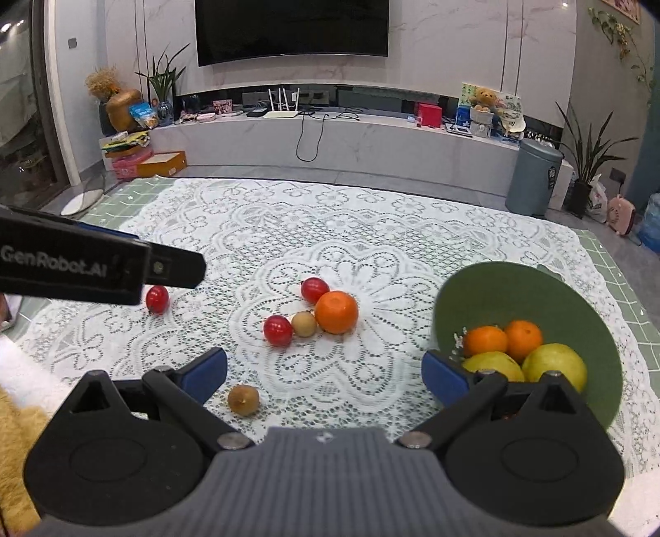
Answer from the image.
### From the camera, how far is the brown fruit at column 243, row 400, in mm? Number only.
237

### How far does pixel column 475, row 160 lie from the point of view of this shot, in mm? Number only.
1499

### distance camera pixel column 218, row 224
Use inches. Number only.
19.4

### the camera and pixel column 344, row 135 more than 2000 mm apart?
no

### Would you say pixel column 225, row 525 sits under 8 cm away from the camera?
yes

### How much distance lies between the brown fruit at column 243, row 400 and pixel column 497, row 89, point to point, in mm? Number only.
2025

